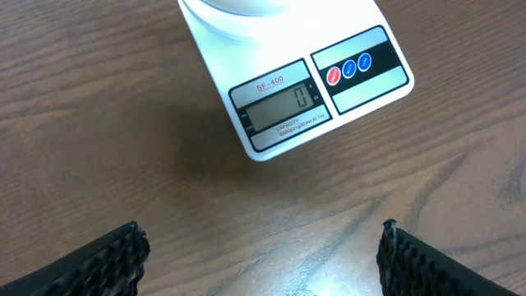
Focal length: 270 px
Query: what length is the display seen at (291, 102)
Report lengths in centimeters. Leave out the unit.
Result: 5.1
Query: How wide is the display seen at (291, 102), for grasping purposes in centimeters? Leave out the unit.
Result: 2.0
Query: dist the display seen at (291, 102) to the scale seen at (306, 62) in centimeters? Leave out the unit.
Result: 3.6
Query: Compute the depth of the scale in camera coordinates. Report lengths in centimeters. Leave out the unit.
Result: 21.6
